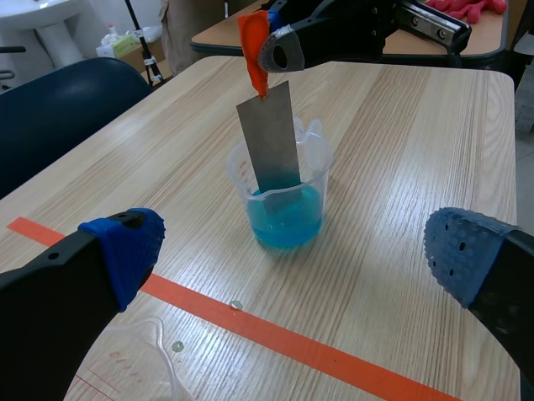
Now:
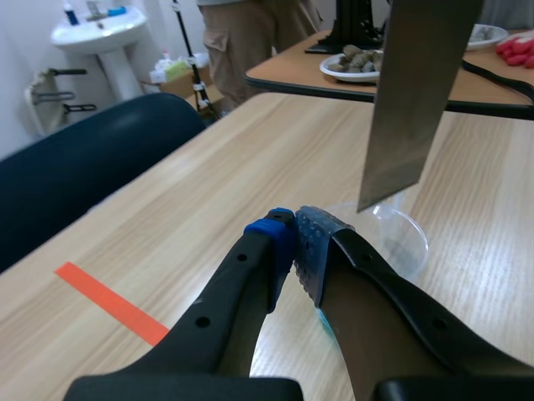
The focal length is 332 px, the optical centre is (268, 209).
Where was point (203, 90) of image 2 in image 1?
[154, 65]
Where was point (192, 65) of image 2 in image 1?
[140, 38]
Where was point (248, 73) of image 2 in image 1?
[193, 39]
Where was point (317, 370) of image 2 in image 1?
[252, 274]
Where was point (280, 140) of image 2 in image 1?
[223, 97]
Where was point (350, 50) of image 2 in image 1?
hidden
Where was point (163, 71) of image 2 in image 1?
[110, 46]
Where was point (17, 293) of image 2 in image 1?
out of view
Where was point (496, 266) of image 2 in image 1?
[404, 183]
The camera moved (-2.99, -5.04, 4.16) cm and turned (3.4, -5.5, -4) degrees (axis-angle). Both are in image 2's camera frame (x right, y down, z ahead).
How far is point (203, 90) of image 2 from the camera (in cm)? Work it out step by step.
In image 1: (154, 65)
Lens distortion: small
Corrected for the turn = (154, 65) rotated by (-3.4, 5.5, 4) degrees = (200, 85)
Shift in y = 85 − 90 = -5 px, too small to triangulate
Estimated depth ≈ 190.2 cm
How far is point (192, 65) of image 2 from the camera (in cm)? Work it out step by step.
In image 1: (140, 38)
Lens distortion: small
Corrected for the turn = (140, 38) rotated by (-3.4, 5.5, 4) degrees = (189, 60)
Shift in y = 60 − 65 = -5 px, too small to triangulate
Estimated depth ≈ 187.7 cm
